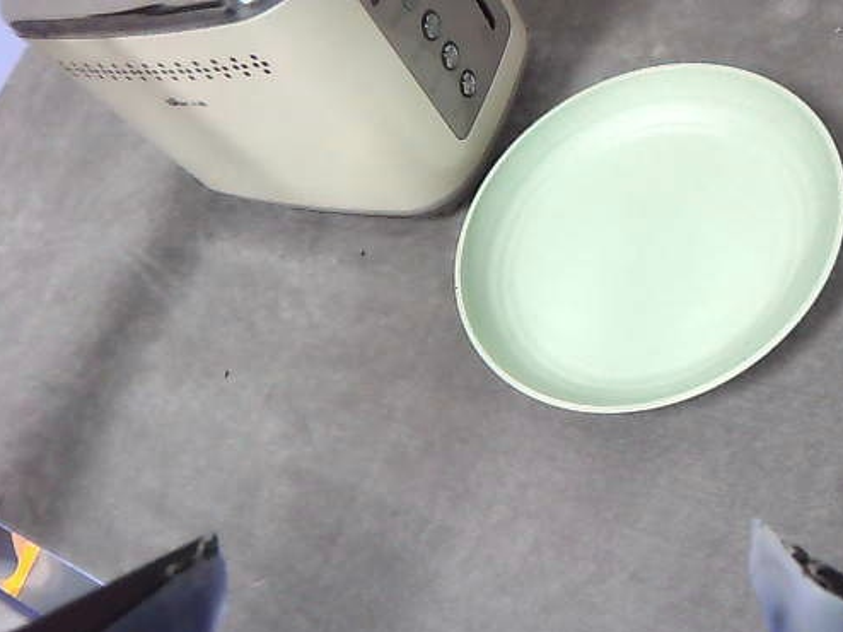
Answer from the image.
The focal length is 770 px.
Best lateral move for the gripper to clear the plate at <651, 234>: left.
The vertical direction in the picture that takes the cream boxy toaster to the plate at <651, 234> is down.
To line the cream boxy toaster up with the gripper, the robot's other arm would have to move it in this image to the right.
